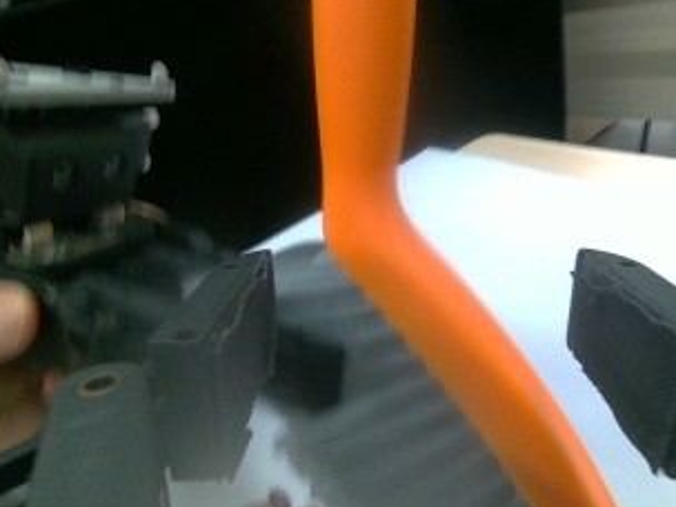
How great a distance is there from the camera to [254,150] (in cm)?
76.5

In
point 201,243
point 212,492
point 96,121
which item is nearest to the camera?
point 96,121

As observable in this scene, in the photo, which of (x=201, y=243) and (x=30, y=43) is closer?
(x=201, y=243)

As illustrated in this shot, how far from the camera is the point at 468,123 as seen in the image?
1.053m

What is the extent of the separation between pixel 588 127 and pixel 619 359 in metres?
1.680

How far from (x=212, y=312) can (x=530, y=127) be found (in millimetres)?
1238

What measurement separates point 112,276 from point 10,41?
0.556 metres

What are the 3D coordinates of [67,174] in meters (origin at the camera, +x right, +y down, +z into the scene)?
(-0.090, -0.027, 0.171)

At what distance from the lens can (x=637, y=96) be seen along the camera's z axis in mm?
1315

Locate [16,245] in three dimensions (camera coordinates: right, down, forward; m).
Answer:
(-0.106, -0.003, 0.169)

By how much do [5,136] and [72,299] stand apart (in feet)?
0.179

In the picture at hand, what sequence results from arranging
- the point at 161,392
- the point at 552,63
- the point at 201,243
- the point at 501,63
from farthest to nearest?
the point at 552,63 → the point at 501,63 → the point at 201,243 → the point at 161,392

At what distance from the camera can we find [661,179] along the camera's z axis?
16.55 inches

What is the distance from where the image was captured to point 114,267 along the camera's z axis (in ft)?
0.591

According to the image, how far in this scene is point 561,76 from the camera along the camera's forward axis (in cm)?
116.2

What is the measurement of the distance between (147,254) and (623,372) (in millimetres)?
162

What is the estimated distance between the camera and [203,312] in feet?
0.249

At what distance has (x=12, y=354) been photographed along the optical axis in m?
0.150

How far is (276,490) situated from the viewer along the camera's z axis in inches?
10.64

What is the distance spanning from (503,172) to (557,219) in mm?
118

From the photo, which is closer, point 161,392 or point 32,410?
point 161,392

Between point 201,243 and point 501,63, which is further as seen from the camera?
point 501,63

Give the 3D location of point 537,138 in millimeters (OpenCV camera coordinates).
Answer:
(507, -291, 1183)
